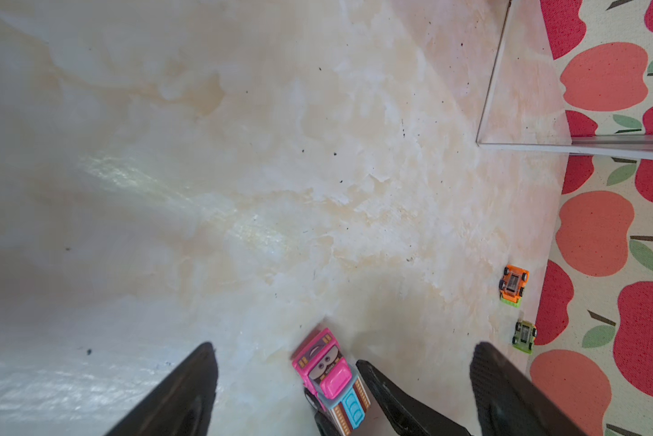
Seen from the gripper's frame, the fingertips reach the truck seen at (327, 375) by moving 1 centimetre left, 10 centimetres down and 5 centimetres forward.
